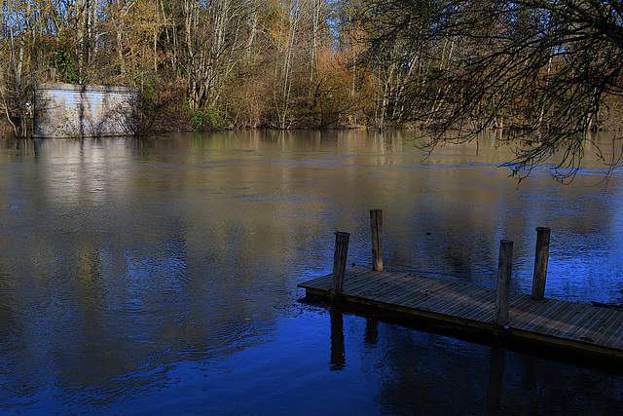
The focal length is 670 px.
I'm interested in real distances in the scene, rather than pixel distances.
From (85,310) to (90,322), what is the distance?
0.45 meters

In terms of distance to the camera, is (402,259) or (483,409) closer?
(483,409)

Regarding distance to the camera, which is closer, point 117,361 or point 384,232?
point 117,361

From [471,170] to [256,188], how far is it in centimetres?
864

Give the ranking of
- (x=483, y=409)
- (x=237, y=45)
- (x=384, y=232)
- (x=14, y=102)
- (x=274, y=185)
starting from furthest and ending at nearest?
(x=237, y=45) → (x=14, y=102) → (x=274, y=185) → (x=384, y=232) → (x=483, y=409)

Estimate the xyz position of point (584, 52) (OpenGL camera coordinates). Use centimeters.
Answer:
(311, 177, -764)

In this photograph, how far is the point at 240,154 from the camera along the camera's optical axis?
28531mm

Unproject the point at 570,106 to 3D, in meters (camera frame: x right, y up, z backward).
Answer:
(3.18, 1.24, -8.23)

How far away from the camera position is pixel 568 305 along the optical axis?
7629 mm

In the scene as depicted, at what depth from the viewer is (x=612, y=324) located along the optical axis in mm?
6973

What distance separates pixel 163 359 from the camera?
6324 millimetres

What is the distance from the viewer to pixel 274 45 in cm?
5722

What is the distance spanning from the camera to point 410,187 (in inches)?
716

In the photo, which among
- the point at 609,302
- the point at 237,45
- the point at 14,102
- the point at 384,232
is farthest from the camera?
the point at 237,45

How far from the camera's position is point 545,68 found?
35.1 feet

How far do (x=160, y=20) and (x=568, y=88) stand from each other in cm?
4091

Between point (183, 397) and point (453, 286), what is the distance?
3.99m

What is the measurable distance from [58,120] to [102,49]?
7849 millimetres

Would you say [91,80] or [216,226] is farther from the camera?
[91,80]

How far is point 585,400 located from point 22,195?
13433 mm

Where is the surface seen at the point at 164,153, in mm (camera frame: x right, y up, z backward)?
(-6264, 2315, -28516)

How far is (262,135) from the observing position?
44719 millimetres

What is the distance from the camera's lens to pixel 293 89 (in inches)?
2234
